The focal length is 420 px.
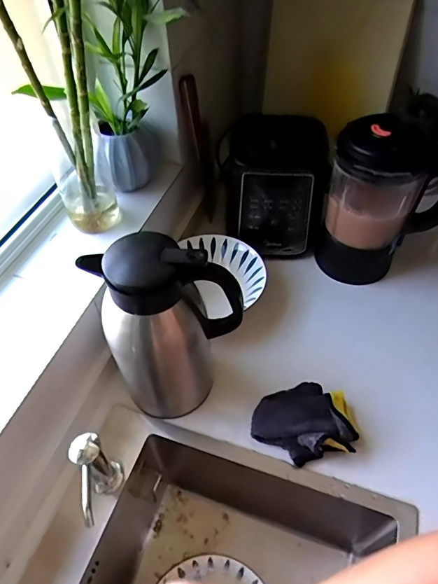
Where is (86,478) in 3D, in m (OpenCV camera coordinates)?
(-0.152, 0.214, 0.487)

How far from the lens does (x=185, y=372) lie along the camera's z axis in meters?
0.618

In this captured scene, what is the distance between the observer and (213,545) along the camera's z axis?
723 millimetres

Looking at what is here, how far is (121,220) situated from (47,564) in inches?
27.70

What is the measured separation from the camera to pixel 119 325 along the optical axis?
519 millimetres

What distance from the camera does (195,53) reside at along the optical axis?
3.140 ft

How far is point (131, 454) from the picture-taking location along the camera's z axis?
0.618m

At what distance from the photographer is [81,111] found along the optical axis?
0.579m

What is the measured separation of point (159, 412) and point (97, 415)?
134 millimetres

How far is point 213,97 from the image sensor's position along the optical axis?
103.6 cm

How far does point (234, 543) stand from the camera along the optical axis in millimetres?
728

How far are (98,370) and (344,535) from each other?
47.9cm

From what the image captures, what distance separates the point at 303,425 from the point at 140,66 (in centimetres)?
60.6

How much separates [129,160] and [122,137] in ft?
0.118

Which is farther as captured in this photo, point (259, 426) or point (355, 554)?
point (355, 554)

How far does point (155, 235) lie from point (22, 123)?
0.303 meters

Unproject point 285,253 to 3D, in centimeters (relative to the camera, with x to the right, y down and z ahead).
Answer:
(13.0, -7.6, 83.3)

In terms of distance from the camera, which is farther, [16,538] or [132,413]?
[132,413]

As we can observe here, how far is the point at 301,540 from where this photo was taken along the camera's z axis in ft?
2.359

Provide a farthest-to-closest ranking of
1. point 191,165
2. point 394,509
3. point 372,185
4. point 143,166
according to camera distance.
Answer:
point 191,165 → point 143,166 → point 372,185 → point 394,509

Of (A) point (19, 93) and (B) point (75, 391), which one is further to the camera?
(B) point (75, 391)

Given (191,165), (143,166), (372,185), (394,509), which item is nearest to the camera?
(394,509)

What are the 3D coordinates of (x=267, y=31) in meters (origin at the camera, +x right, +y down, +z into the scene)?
(0.111, -0.596, 0.972)
